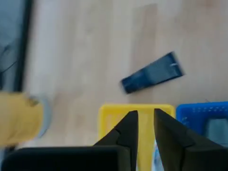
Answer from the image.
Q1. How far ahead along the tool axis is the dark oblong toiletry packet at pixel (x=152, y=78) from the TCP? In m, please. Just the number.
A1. 0.149

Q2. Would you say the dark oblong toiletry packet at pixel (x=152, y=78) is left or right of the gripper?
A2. right

